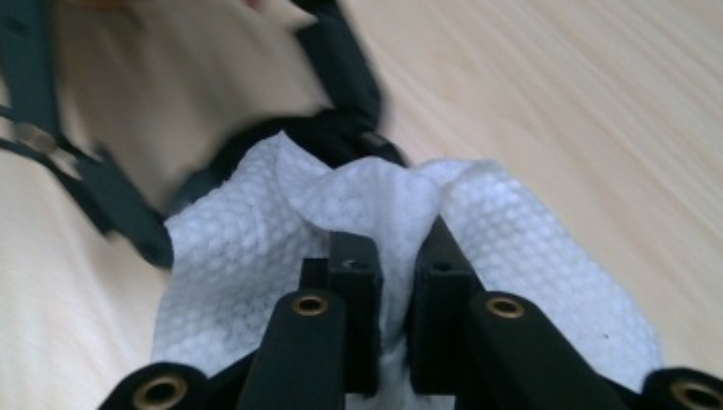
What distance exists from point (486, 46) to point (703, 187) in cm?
10.9

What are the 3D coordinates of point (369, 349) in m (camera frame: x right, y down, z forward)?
(0.001, 0.024, 0.076)

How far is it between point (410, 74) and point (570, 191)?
82 mm

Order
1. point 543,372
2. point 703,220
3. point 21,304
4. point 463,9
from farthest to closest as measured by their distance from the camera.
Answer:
point 463,9 > point 703,220 > point 21,304 > point 543,372

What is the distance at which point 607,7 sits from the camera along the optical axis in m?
0.244

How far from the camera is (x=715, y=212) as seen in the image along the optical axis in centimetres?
18.7

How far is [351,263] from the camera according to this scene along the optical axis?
7.7 centimetres

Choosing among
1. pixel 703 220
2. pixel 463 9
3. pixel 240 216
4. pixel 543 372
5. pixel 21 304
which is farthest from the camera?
pixel 463 9

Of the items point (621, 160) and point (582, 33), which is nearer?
point (621, 160)

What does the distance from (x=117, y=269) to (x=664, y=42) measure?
275 mm

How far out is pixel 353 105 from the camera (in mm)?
140

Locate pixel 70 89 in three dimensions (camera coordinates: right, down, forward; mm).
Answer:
(-114, -45, 165)

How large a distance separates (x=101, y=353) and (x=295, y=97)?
4.52 inches

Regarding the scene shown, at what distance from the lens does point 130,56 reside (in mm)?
178

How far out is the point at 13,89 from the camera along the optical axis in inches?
3.60

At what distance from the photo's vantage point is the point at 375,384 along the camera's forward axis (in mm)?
79

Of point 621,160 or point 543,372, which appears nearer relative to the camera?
point 543,372

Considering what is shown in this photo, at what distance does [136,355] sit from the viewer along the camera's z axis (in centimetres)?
12.6

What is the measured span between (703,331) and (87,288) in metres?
0.205

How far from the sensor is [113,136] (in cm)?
15.9

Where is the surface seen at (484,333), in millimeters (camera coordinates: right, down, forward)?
(17, 18, 65)

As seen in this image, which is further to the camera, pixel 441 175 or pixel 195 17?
pixel 195 17
